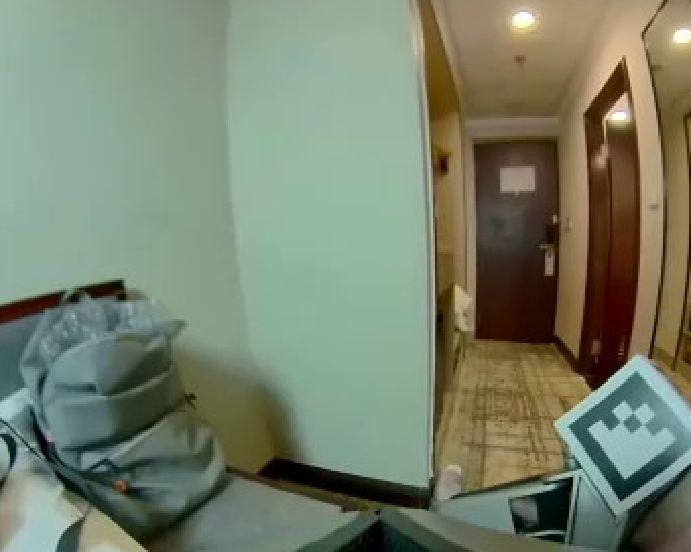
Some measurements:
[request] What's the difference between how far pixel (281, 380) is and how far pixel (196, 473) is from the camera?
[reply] 61.8 centimeters
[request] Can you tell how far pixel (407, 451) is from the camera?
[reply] 88.1 centimeters
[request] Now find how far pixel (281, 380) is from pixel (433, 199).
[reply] 78.2 centimeters
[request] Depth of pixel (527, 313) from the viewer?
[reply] 276.0 centimeters
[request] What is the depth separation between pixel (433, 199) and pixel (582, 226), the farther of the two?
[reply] 121.5 centimeters
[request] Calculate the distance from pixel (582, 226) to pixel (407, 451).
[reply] 225.6 centimeters
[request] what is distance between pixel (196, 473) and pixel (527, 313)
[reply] 311.2 centimeters
